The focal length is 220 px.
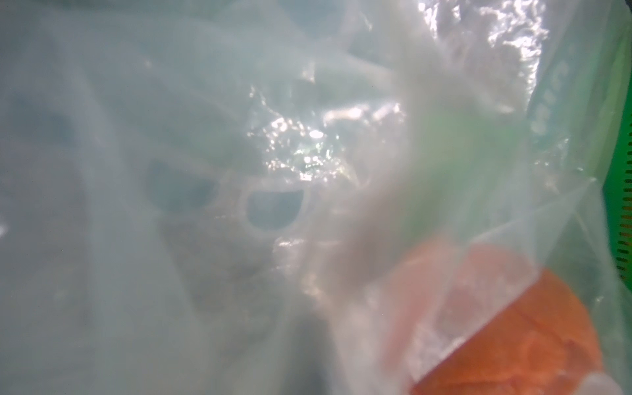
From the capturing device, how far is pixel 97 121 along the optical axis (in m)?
0.058

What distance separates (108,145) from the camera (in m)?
0.060

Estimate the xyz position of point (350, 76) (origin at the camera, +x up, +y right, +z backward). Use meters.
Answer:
(0.036, 0.012, -0.068)

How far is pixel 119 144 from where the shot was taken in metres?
0.060

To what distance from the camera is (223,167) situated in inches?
2.52

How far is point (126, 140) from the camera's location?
0.061 meters

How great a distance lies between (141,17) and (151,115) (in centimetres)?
2.2

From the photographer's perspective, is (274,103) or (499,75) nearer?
(274,103)

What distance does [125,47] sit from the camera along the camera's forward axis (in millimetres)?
56

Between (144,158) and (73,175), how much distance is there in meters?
0.017

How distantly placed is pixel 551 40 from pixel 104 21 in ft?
0.691

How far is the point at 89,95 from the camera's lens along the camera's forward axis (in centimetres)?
5.7

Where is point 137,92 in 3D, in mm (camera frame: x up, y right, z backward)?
(27, -47, -59)

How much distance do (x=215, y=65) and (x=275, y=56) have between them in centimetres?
1.6

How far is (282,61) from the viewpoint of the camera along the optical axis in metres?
0.062

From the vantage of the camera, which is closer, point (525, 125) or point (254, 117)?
point (254, 117)

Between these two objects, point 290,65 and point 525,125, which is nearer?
point 290,65

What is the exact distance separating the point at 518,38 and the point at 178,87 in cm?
16.4

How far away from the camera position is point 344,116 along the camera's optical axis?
0.229 ft

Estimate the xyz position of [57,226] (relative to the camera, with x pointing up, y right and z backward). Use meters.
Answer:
(-0.007, -0.068, -0.058)
